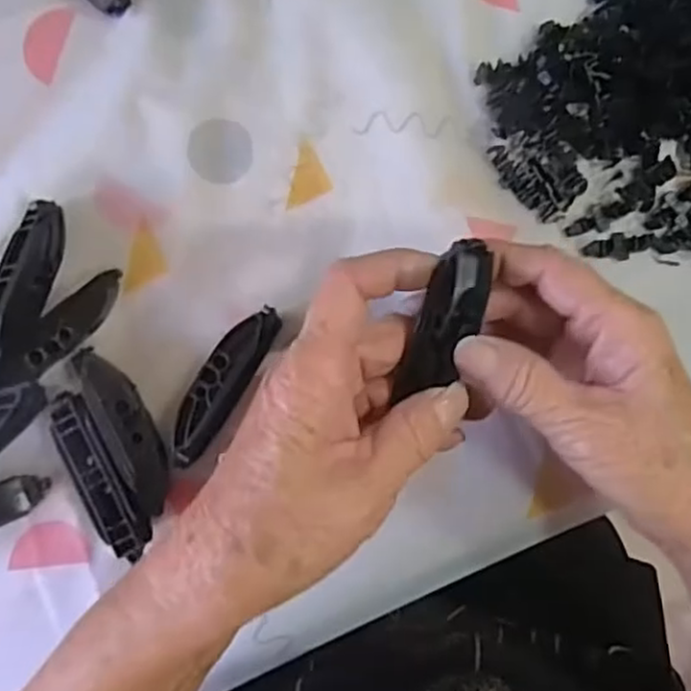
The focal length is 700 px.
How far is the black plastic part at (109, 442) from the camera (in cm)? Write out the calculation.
Endpoints: (68, 361), (151, 539)
Real size ≈ 9.1 cm
Size in pixels = sqrt((151 - 68)^2 + (539 - 361)^2) = 196 px
Distance from the camera = focal length * real size / size in pixels = 700 * 9.1 / 196 = 32.5 cm
